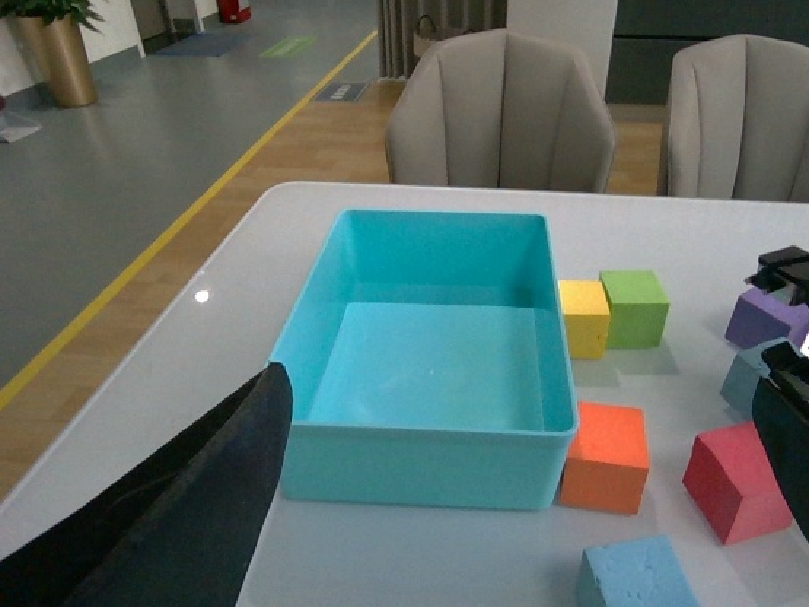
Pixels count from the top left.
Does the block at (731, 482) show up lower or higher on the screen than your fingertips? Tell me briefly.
In the picture, the block at (731, 482) appears lower than the fingertips.
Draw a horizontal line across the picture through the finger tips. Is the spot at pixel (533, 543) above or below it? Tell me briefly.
The spot at pixel (533, 543) appears below the finger tips in the picture.
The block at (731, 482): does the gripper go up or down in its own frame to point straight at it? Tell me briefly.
Move down.
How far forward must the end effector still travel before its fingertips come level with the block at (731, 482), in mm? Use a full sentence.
Along where the gripper points, the separation between its tips and the block at (731, 482) is 200 mm.
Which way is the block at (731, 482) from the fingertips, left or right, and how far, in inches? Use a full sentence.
Measured left/right from the fingertips, the block at (731, 482) sits 7.1 in right.
